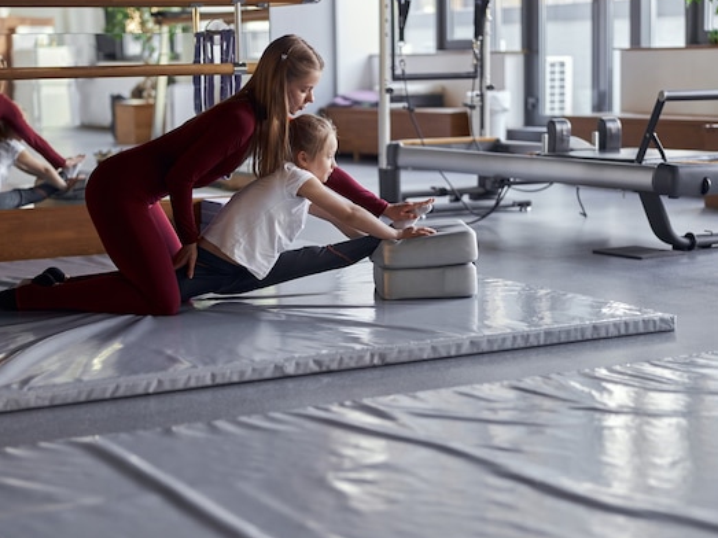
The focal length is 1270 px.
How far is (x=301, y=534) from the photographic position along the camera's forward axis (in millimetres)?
2072

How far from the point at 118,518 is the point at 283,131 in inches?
68.8

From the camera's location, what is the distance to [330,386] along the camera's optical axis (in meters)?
3.10

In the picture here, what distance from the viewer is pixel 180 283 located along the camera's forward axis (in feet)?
12.6

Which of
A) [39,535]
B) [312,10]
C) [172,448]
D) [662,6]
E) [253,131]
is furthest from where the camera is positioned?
[312,10]

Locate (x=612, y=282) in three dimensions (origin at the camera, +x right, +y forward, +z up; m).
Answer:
(0.92, 4.59, -0.05)

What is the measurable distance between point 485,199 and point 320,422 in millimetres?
4757

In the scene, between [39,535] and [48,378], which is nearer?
[39,535]

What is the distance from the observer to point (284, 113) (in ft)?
12.0

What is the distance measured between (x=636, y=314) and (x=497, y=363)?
0.58 meters

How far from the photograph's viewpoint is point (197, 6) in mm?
5301

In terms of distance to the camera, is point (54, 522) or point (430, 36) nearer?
point (54, 522)

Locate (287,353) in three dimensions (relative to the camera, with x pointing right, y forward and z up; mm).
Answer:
(-182, 3222, -215)

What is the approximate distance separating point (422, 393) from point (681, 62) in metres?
5.93

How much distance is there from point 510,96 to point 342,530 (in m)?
8.18

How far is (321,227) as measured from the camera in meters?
6.51

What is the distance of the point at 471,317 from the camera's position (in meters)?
3.63

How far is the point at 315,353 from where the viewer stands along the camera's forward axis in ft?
10.6

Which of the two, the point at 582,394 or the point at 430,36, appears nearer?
the point at 582,394

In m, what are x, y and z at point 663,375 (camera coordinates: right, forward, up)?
(0.74, 3.10, -0.26)

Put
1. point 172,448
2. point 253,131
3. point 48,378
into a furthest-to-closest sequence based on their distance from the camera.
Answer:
1. point 253,131
2. point 48,378
3. point 172,448

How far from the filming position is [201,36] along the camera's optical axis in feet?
18.0

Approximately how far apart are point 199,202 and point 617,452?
3.30 m
